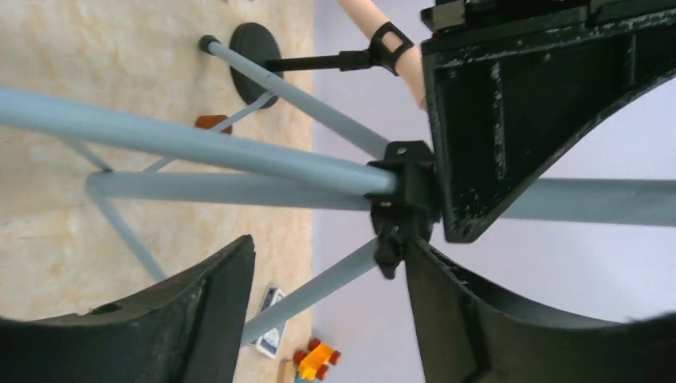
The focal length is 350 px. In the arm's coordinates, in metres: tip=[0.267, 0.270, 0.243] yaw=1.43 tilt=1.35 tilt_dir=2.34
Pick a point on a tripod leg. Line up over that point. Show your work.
Tripod leg: pixel (358, 262)
Where the gripper would land: (7, 224)
Offset right in the image ~ 0.038 m
Offset up in the image ~ -0.016 m
Image right, in the arm's axes = (cos(yaw), sin(yaw)) = (cos(1.43), sin(1.43)) = (0.140, 0.990)
Image up, in the arm's axes = (-sin(yaw), cos(yaw)) = (-0.990, 0.140)
Move = offset right * image right + offset up * image up = 0.038 * (0.140, 0.990) + (-0.016) * (-0.990, 0.140) = (0.021, 0.035) m
New position = tip + move = (0.267, 0.270) + (0.021, 0.035) = (0.288, 0.305) m
Distance to move = sqrt(0.021**2 + 0.035**2) = 0.041 m
Lined up before moving (within 0.02 m)? 0.041 >= 0.02, so no
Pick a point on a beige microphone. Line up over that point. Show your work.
Beige microphone: pixel (367, 16)
Where the gripper would land: (7, 224)
Offset right in the image ~ 0.245 m
Offset up in the image ~ 0.231 m
Image right, in the arm's axes = (cos(yaw), sin(yaw)) = (cos(1.43), sin(1.43)) = (0.140, 0.990)
Image up, in the arm's axes = (-sin(yaw), cos(yaw)) = (-0.990, 0.140)
Move = offset right * image right + offset up * image up = 0.245 * (0.140, 0.990) + 0.231 * (-0.990, 0.140) = (-0.194, 0.275) m
New position = tip + move = (0.267, 0.270) + (-0.194, 0.275) = (0.073, 0.545) m
Distance to move = sqrt((-0.194)**2 + 0.275**2) = 0.337 m
Lined up before moving (within 0.02 m)? 0.337 >= 0.02, so no
